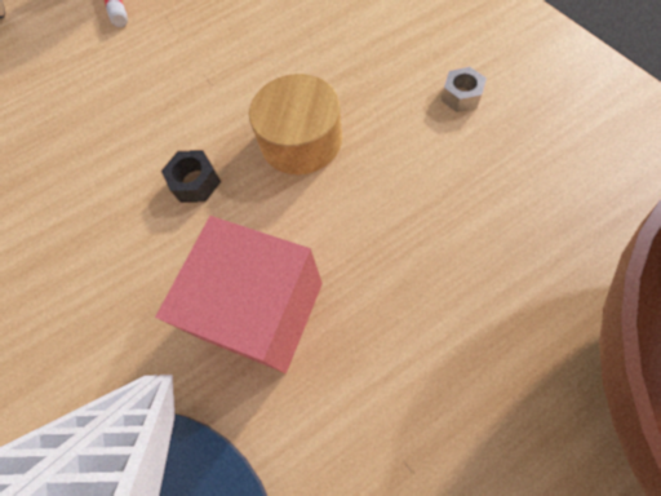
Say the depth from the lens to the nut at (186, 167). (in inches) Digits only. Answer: 6.8
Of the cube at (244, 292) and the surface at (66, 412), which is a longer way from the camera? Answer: surface at (66, 412)
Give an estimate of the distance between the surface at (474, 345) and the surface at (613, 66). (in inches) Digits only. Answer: 5.6
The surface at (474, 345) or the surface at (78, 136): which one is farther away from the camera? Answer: surface at (78, 136)
